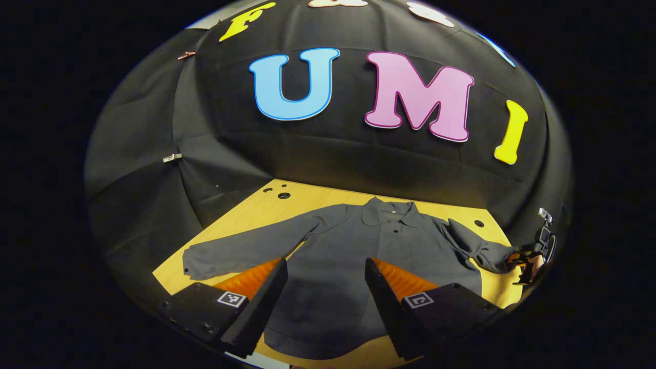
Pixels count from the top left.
> Camera-to-point at [320, 290] range? Tell me briefly.
About 275 millimetres.
> I'd like to know the distance between the point at [320, 290] and the point at [446, 198]. Answer in a sentence.
The distance is about 626 millimetres.
> How far from the point at [270, 276] is the point at [430, 114]? Tell me briefly.
Estimated: 566 millimetres.
> Compare the depth of the point at [446, 198] and the point at [270, 276]. Which is farther? Answer in a sentence.
That would be the point at [446, 198].
> Range to the point at [295, 162]? Answer in a sentence.
The depth is 669 millimetres.
> Can you tell how far the point at [195, 198] is from the camera? Tell me briefly.
Depth: 639 millimetres.
